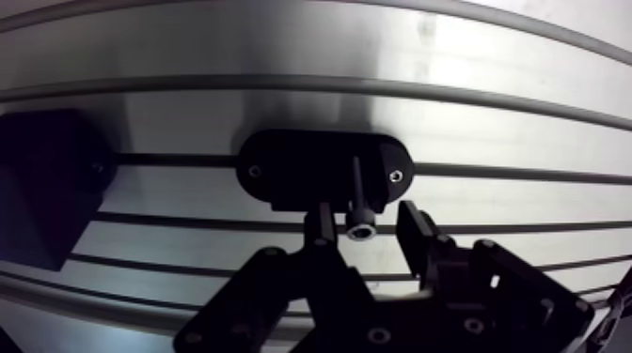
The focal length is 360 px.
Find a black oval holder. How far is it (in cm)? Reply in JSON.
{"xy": [291, 169], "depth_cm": 20.0}
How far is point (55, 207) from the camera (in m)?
0.172
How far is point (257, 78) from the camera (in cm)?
19.2
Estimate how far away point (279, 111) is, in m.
0.197
